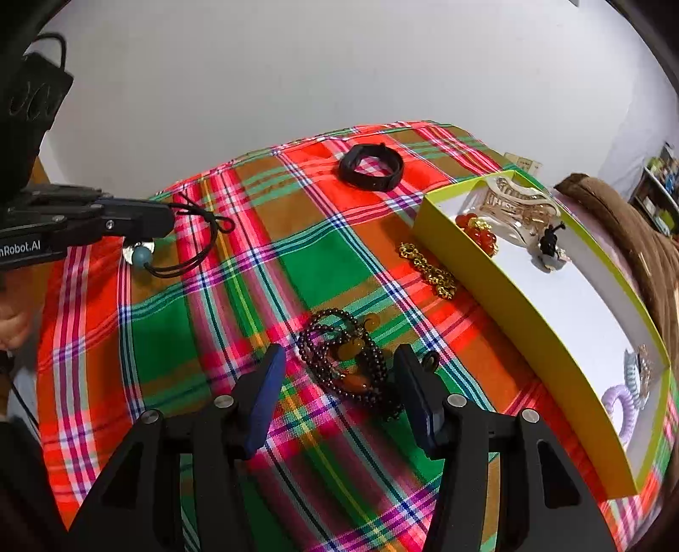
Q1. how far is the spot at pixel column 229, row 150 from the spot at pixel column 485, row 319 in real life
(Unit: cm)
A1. 86.7 centimeters

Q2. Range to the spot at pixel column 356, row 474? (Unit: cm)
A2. Maybe 9.2 centimeters.

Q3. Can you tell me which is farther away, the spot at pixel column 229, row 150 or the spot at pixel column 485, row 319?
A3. The spot at pixel column 229, row 150, it's more distant.

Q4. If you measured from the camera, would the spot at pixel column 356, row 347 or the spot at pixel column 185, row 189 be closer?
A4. The spot at pixel column 356, row 347, I think.

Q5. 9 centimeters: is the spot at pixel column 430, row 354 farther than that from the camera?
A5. Yes.

